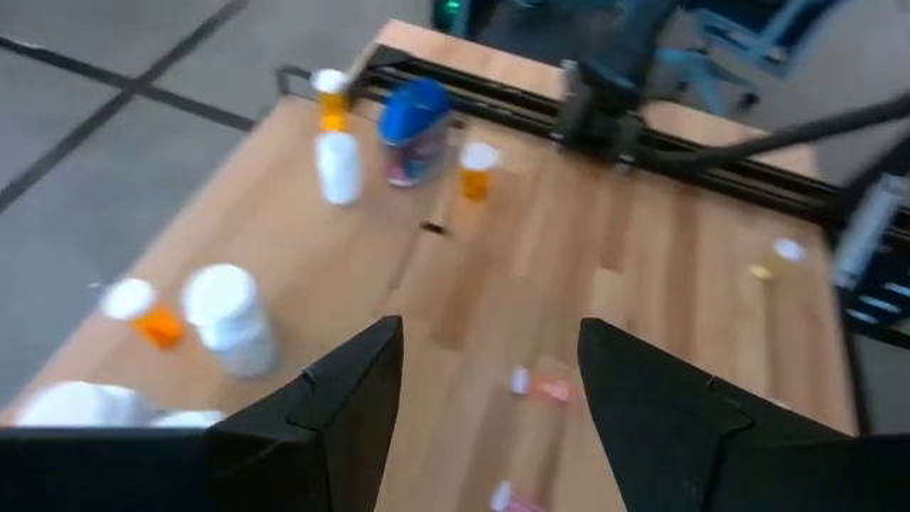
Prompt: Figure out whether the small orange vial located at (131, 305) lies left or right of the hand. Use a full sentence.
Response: To reach the small orange vial located at (131, 305), the hand has to go left.

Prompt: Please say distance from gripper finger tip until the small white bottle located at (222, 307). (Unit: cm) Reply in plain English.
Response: Straight-line range from the fingertips to the small white bottle located at (222, 307): 22.0 cm.

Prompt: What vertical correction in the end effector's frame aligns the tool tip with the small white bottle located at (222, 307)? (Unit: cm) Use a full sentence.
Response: The up/down offset of the small white bottle located at (222, 307) from the tool axis, in the tool frame, is 6.4 cm down.

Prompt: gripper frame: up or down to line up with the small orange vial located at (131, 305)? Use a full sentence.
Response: In the gripper's own frame, pointing straight at the small orange vial located at (131, 305) requires the gripper to move down.

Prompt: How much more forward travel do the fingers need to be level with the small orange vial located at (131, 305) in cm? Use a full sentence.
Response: Measured along the approach axis, the fingertips are short of the small orange vial located at (131, 305) by 16.3 cm.

